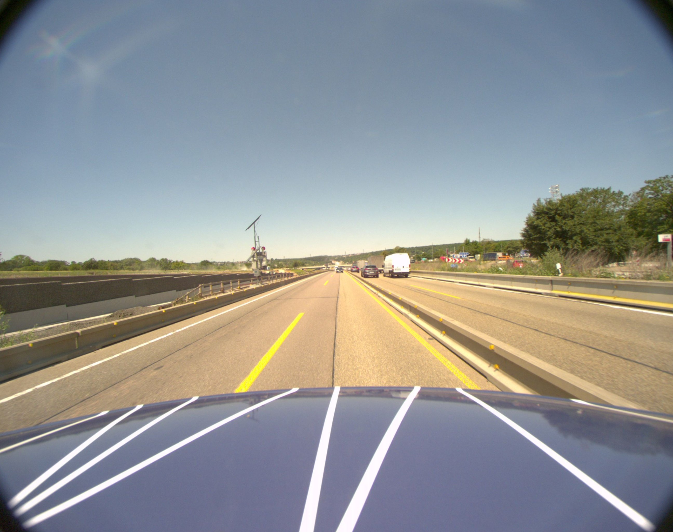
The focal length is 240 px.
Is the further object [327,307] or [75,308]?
[75,308]

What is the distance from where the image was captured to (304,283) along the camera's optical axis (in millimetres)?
23479

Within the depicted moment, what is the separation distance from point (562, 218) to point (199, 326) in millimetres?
38403

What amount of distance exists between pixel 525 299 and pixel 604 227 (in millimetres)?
30604

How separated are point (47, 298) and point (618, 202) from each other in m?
104

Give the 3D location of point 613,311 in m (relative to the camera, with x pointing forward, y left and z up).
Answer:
(7.33, -8.56, -1.33)

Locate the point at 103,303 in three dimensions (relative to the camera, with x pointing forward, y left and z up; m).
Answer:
(35.43, 35.12, -5.26)

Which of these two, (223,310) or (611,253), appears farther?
(611,253)

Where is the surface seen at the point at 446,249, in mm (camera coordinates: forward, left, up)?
(26658, -12304, 2182)

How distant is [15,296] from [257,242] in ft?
98.2

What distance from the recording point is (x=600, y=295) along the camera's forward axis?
26.6 feet

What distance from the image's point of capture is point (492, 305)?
9.09 meters

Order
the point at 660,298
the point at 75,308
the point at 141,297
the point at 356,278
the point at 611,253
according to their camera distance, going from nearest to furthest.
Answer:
the point at 660,298
the point at 356,278
the point at 611,253
the point at 75,308
the point at 141,297

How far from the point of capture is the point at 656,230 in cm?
3895

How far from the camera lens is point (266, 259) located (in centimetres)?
2095

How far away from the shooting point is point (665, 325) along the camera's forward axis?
19.0 feet

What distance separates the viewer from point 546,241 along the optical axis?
28628mm

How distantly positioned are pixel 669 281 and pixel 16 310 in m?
49.5

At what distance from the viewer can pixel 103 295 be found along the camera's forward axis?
3576cm

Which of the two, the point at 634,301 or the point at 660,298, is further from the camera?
the point at 634,301

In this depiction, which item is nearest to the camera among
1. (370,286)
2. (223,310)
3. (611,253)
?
(223,310)

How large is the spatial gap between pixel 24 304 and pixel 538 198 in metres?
63.6

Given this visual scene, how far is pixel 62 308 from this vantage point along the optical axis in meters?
30.3
